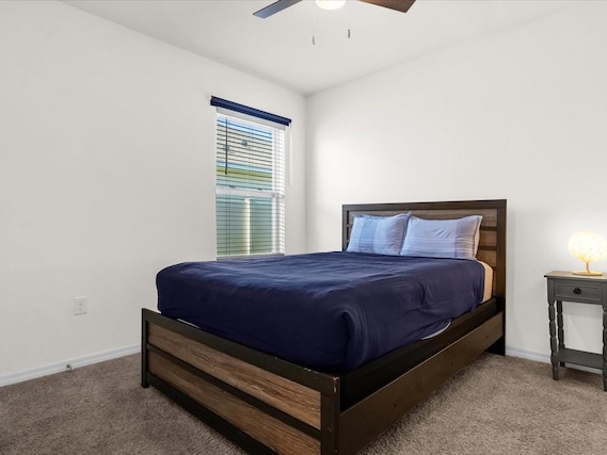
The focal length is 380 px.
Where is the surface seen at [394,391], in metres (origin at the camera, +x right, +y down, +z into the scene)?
(0.38, 0.68, 1.56)

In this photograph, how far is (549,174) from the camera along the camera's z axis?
270cm

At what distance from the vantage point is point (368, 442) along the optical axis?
1.42 metres

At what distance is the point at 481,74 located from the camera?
3047 millimetres

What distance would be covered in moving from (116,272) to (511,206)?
310cm

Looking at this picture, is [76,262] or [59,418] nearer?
[59,418]

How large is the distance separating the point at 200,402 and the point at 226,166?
2362 mm

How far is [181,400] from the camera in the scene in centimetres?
198

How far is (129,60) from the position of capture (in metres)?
3.01

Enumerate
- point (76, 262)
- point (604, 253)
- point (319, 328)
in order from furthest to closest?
point (76, 262) > point (604, 253) > point (319, 328)

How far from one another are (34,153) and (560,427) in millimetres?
3461

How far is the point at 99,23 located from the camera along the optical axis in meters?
2.85

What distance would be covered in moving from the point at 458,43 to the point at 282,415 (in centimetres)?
317

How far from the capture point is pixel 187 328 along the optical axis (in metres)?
1.95

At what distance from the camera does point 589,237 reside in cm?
232

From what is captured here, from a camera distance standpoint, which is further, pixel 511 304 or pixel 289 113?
pixel 289 113

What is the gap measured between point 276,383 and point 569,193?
7.99ft

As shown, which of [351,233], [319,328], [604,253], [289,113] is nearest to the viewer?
[319,328]

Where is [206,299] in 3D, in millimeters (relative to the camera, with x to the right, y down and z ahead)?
(-481, 360, 1884)

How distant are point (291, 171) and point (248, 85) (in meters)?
1.02

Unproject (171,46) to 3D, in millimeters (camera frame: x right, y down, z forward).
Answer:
(-1126, -1547, 3243)

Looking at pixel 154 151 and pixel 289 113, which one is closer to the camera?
pixel 154 151

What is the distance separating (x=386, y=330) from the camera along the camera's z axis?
1552mm
